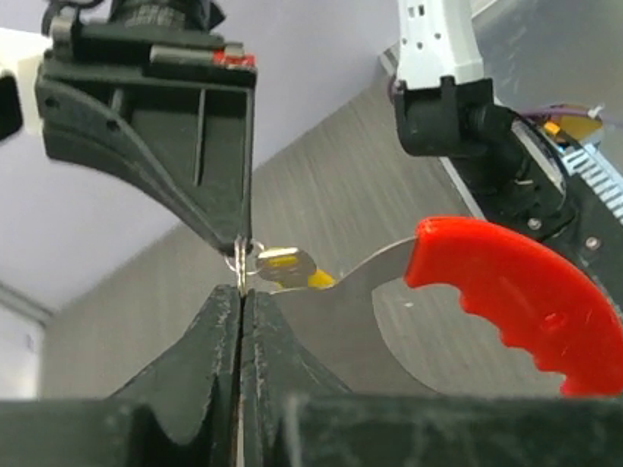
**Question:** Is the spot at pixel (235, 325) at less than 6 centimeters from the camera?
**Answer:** No

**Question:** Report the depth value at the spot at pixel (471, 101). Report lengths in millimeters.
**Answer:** 564 millimeters

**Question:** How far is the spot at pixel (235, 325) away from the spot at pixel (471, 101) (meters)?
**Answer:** 0.491 meters

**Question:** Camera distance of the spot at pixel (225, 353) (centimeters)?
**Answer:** 10.1 centimeters

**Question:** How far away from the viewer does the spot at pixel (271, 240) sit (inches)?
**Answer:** 32.7 inches

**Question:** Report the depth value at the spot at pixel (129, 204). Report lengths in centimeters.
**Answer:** 97.1 centimeters

